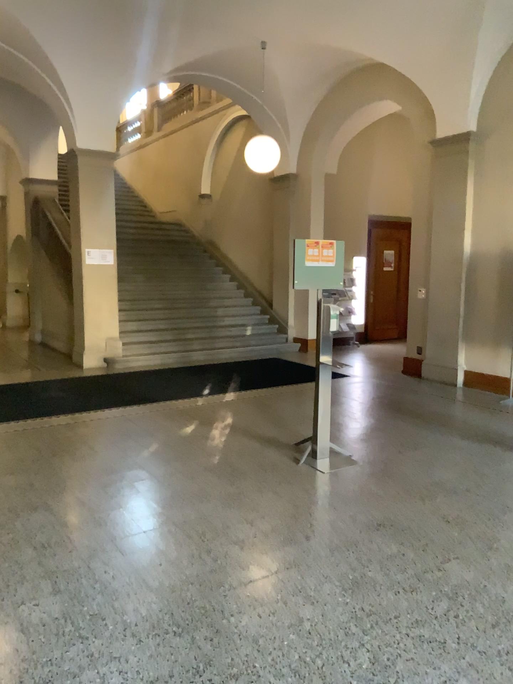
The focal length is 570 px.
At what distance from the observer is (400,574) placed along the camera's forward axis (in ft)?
9.71

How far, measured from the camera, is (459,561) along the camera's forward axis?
309 centimetres

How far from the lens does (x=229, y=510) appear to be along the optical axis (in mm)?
3699

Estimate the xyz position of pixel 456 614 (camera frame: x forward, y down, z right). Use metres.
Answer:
(2.63, 1.29, 0.93)

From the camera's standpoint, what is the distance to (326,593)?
278 cm

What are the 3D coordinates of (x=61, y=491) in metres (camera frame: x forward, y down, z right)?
(3.94, 1.08, -1.34)

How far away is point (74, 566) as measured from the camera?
9.78 feet

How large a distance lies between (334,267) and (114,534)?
2616 millimetres

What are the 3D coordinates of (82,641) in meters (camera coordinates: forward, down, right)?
(2.39, 1.29, -0.72)

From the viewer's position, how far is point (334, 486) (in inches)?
162

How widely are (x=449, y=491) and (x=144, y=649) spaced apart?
8.19ft

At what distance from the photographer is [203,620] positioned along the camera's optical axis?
256 centimetres

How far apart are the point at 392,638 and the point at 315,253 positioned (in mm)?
2883

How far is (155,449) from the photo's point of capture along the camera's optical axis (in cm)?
491

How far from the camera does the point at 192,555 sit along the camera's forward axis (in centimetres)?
311
